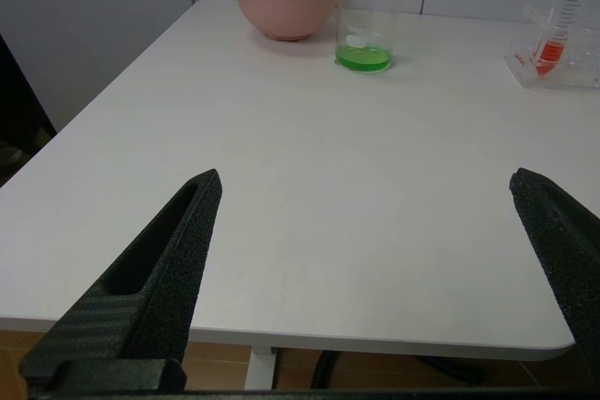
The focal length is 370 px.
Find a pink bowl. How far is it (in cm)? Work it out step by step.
Location: (288, 12)
Endpoints: (244, 14), (330, 14)
Size in the image = 330 - 244 = 86 px
Real size ≈ 11.6 cm
Depth = focal length × real size / size in the image = 370 × 11.6 / 86 = 49.9 cm
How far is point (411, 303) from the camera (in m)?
0.239
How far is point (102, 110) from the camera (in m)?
0.374
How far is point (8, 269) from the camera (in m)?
0.241
